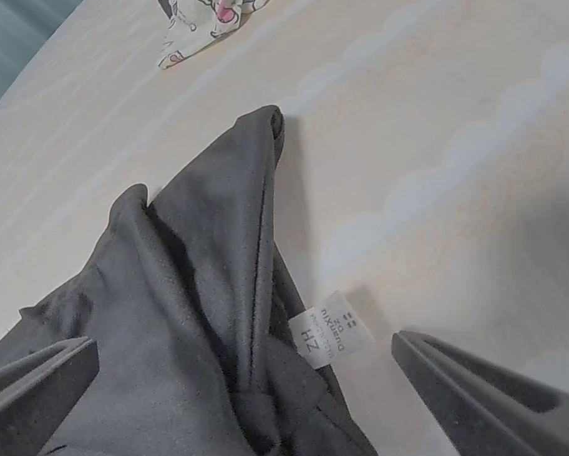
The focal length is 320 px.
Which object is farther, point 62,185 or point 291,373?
point 62,185

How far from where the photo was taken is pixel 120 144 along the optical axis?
23.4 centimetres

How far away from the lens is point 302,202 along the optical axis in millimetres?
140

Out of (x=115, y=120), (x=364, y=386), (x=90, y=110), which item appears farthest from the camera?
(x=90, y=110)

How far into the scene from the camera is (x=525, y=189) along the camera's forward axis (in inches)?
3.94

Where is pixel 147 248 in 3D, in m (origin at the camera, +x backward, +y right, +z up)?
(-0.144, -0.064, -0.011)

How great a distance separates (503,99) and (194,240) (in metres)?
0.144

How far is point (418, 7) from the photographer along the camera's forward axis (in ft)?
0.471

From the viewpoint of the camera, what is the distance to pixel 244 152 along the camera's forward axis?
142 millimetres

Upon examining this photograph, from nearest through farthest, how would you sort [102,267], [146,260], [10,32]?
[146,260] → [102,267] → [10,32]

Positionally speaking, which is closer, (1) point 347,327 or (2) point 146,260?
(1) point 347,327

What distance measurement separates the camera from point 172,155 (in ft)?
0.637

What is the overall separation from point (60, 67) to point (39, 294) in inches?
20.14

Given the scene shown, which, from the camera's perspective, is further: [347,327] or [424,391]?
[347,327]

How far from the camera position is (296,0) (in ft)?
0.633

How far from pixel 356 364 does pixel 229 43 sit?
8.54 inches

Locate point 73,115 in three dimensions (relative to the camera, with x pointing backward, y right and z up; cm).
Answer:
(-32.3, -25.4, 13.2)

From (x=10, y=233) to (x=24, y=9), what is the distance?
1.364 metres

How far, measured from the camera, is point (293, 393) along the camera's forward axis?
0.339ft

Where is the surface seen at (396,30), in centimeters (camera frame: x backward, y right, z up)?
(-14.6, 6.1, 9.8)

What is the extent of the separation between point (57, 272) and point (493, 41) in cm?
31.1

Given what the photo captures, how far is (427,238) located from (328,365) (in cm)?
5.6

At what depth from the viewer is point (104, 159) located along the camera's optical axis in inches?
9.41
